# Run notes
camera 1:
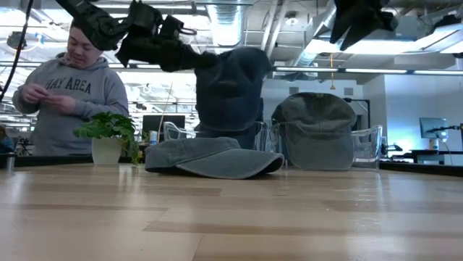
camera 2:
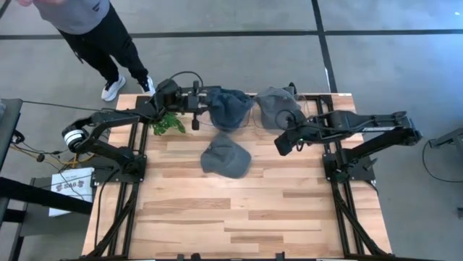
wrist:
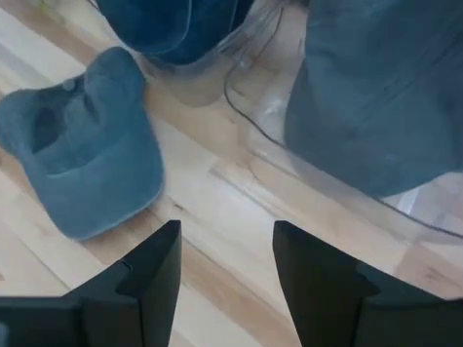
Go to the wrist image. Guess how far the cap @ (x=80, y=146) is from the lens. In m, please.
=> 0.331
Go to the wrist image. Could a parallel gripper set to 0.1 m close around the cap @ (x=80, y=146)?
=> No
